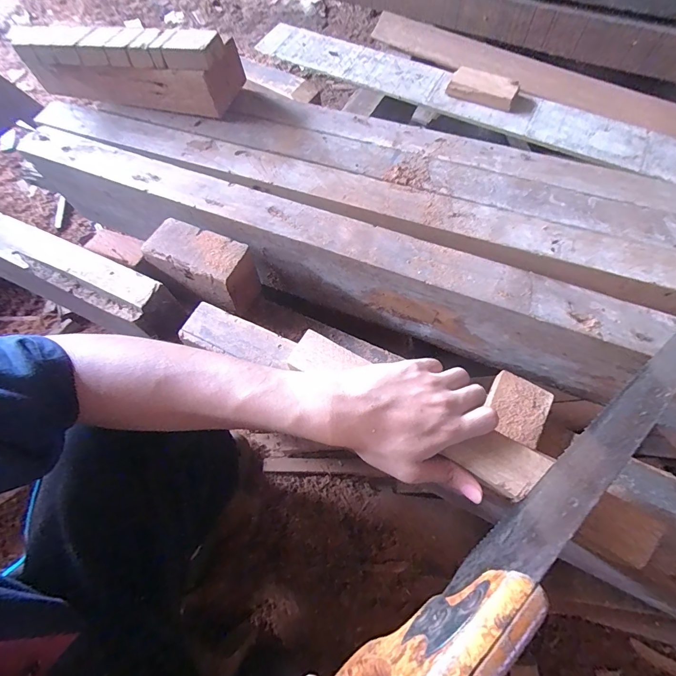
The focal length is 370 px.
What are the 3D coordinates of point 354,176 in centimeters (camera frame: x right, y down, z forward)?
(2.1, -19.6, 44.6)

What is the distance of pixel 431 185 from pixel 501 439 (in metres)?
0.300

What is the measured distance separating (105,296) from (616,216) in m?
0.573

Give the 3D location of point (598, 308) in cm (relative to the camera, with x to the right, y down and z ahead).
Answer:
(25.4, -2.9, 35.6)

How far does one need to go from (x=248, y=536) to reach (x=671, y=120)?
3.685 ft

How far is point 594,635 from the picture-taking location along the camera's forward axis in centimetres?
56.8

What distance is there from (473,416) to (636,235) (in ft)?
0.984

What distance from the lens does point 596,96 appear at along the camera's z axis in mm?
735

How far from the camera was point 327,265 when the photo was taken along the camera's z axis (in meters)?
0.434

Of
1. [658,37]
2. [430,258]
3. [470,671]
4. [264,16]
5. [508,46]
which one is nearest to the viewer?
[470,671]

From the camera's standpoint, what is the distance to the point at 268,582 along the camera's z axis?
62.0 cm

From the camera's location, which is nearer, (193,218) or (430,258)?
(430,258)

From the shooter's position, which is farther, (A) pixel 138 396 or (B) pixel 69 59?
(B) pixel 69 59

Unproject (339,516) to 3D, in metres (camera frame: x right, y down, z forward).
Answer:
(0.004, 0.306, 0.644)

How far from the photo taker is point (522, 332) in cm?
38.6

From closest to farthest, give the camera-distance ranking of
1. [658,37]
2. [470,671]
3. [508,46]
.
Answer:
1. [470,671]
2. [658,37]
3. [508,46]

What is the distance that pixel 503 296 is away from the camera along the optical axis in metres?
0.369

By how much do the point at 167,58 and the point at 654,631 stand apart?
103.7cm

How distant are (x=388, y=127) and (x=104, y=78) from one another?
15.24 inches

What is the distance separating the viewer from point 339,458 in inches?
26.20

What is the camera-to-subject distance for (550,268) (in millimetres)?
393

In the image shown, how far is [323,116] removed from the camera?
50.1 centimetres

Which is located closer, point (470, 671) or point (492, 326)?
point (470, 671)
